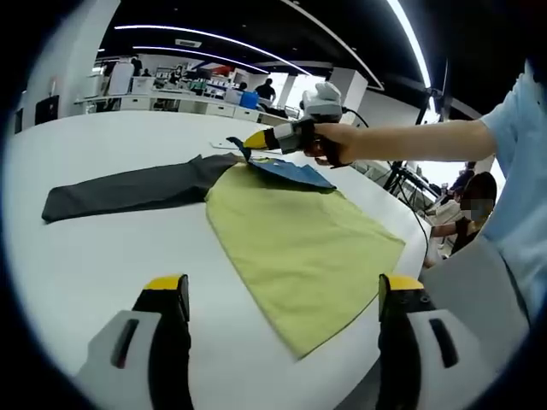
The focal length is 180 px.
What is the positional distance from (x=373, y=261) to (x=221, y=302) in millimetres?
243

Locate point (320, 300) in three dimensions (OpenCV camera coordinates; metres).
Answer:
(0.041, 0.110, 0.174)

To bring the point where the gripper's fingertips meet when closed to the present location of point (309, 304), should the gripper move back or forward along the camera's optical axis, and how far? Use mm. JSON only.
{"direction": "forward", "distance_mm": 42}

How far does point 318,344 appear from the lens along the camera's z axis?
0.414 feet

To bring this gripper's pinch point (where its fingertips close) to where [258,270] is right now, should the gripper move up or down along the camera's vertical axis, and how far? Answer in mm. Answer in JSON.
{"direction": "down", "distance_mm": 26}

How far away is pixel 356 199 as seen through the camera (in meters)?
0.496

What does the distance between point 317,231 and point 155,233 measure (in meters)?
0.235

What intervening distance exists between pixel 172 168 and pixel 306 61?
19.355 ft

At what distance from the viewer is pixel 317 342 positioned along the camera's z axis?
0.422ft

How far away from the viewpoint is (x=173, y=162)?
12.66 inches

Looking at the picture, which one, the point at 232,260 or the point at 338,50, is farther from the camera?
the point at 338,50

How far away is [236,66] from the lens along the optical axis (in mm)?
5331

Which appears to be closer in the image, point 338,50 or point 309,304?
point 309,304

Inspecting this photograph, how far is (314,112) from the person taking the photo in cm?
28.1

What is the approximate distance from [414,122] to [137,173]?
5471mm

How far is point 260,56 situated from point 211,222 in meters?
6.914

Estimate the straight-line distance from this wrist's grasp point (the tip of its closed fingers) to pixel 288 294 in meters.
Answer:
0.066

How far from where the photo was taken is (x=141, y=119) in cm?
52.9

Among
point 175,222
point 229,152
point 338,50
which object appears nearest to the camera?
point 175,222

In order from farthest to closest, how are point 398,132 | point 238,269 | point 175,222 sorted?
point 398,132
point 175,222
point 238,269

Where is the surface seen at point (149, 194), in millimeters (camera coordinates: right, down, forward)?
(-197, -9, 213)

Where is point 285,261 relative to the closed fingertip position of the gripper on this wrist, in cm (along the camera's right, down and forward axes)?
(0.7, 2.4, 8.5)

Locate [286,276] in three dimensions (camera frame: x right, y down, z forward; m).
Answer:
(0.005, 0.086, 0.190)

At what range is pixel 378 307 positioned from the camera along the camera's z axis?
0.180 metres

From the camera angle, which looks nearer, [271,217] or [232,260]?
[232,260]

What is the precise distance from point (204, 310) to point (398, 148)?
331 millimetres

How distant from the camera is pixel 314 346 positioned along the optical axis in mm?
124
